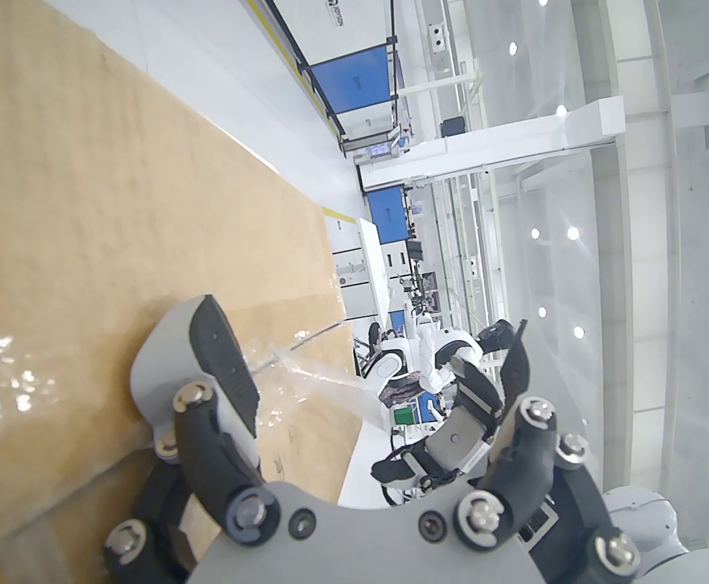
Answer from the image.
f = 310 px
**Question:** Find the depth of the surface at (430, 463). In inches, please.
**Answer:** The surface at (430, 463) has a depth from the camera of 10.5 in.

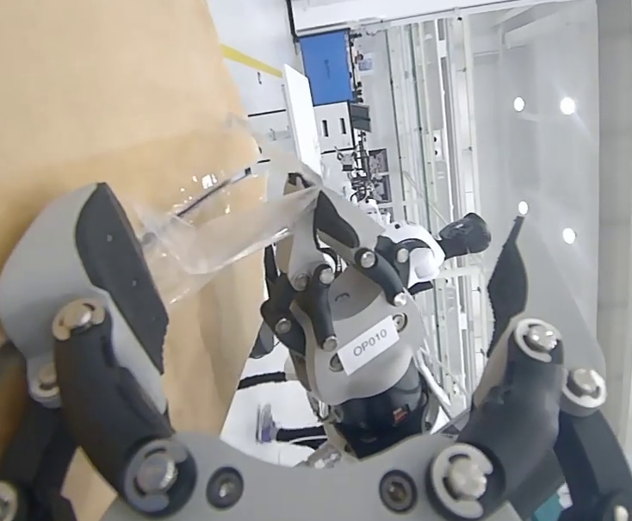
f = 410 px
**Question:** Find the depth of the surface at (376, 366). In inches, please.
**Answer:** The surface at (376, 366) has a depth from the camera of 8.8 in.

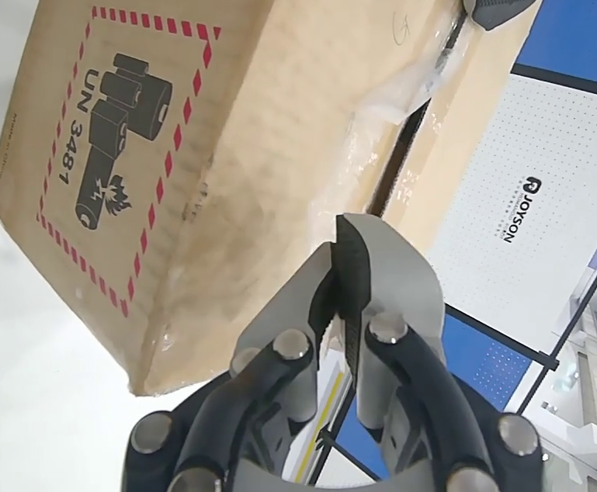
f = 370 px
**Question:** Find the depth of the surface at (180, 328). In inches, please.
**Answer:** The surface at (180, 328) has a depth from the camera of 5.2 in.

